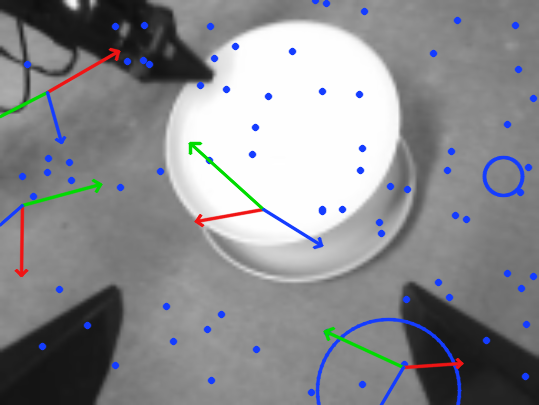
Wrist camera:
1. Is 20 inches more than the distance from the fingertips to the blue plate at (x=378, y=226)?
Yep.
